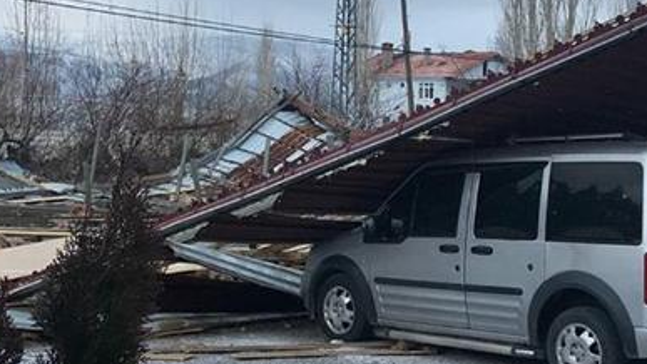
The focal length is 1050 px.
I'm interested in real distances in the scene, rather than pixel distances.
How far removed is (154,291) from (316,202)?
6.31m

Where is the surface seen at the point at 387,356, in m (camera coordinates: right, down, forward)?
(0.55, 1.50, 9.12)

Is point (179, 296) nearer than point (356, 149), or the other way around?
point (356, 149)

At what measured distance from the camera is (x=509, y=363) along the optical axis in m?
8.93

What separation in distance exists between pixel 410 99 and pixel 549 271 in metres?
13.5

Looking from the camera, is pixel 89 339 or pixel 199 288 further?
pixel 199 288

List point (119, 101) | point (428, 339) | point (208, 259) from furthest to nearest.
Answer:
point (119, 101), point (208, 259), point (428, 339)

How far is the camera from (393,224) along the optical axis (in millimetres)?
9295

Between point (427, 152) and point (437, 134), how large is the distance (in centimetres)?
51

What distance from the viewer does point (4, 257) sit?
1331 cm

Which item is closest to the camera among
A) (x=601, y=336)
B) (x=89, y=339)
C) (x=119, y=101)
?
(x=89, y=339)

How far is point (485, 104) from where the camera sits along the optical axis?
8280 millimetres

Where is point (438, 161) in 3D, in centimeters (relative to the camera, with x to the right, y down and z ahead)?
(102, -18, 926)

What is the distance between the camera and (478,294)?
8552mm

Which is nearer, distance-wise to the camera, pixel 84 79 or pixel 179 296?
pixel 179 296

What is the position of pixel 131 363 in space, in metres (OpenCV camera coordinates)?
(-0.66, 0.62, 3.72)

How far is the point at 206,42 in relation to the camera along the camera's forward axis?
42.8 metres

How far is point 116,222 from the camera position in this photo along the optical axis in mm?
3757

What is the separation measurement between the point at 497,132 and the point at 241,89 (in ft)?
116

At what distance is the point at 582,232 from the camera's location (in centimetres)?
780

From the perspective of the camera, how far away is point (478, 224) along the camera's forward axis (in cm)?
862

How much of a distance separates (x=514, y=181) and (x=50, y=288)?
17.8ft

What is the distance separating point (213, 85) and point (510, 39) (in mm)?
11942
